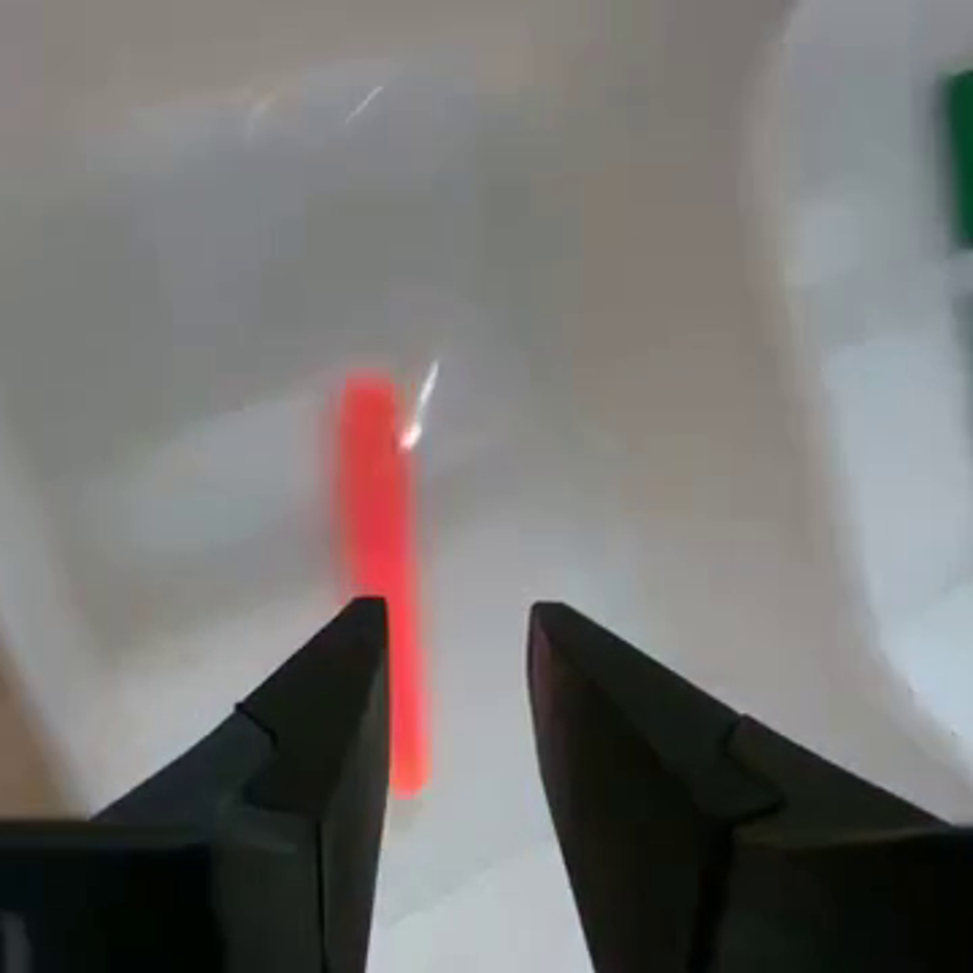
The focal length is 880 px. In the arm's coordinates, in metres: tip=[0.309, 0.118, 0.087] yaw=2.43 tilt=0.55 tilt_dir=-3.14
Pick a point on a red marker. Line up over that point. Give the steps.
Red marker: pixel (377, 555)
Going straight down, the gripper lands at: (289, 588)
Gap right in the image ≈ 0.019 m
Gap up in the image ≈ 0.006 m
Image right, in the arm's axes = (cos(yaw), sin(yaw)) = (cos(2.43), sin(2.43)) = (-0.757, 0.653)
Image up, in the arm's axes = (-sin(yaw), cos(yaw)) = (-0.653, -0.757)
Move = gap right * image right + gap up * image up = 0.019 * (-0.757, 0.653) + 0.006 * (-0.653, -0.757) = (-0.018, 0.008) m
Target = tip + move = (0.309, 0.118) + (-0.018, 0.008) = (0.291, 0.126) m
Distance to move = sqrt((-0.018)^2 + 0.008^2) = 0.01970 m
Already lined up (within 0.02 m)? 0.01970 < 0.02, so yes
